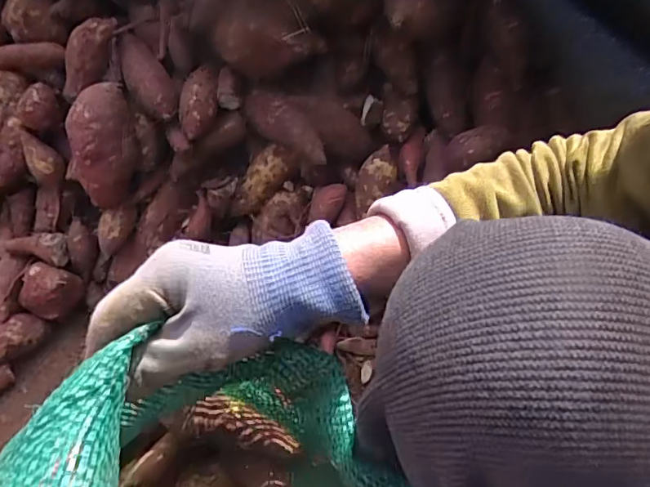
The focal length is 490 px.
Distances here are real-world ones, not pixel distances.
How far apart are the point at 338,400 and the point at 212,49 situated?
0.474 meters

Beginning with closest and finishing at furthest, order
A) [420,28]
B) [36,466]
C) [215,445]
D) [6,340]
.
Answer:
[36,466], [215,445], [420,28], [6,340]

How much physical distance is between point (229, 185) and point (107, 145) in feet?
0.507

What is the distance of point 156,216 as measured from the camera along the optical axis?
60.7 cm

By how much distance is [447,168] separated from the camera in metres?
0.538

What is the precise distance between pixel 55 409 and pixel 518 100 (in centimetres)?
52.6

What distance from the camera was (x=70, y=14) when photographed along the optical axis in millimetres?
580

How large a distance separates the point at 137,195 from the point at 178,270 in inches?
15.10

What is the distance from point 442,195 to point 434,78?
0.312 metres

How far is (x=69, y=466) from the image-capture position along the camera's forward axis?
206 millimetres

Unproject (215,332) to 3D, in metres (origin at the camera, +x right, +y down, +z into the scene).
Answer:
(-0.056, 0.046, 0.253)

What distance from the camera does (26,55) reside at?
57.7cm

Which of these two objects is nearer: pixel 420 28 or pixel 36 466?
pixel 36 466

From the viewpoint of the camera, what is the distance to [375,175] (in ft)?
1.850

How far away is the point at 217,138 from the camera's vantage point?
2.035 feet

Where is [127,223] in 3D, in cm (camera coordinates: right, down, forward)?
(-23.5, -2.4, 58.5)

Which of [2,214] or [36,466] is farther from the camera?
[2,214]

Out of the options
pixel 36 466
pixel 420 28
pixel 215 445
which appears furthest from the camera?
pixel 420 28

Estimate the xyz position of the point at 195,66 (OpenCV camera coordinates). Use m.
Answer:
(-0.160, -0.219, 0.609)

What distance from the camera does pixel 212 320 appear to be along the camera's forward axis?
0.828ft

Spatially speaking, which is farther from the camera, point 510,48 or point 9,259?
point 9,259

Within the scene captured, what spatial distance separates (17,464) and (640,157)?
338 mm

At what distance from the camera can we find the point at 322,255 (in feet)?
0.908
